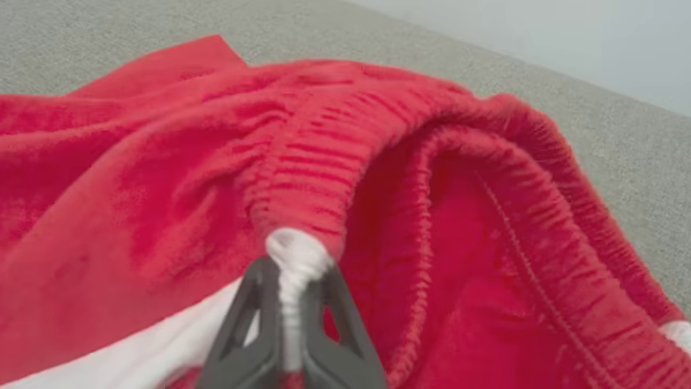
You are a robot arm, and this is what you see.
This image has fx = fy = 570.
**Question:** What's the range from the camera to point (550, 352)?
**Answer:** 0.164 metres.

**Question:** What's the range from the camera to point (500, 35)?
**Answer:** 0.533 metres.

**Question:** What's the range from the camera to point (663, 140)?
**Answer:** 0.299 metres.

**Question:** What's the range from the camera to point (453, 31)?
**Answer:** 0.552 metres.

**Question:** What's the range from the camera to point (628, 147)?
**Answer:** 0.287 metres.

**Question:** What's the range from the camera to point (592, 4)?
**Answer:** 0.483 metres.

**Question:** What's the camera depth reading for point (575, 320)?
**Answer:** 0.161 metres.

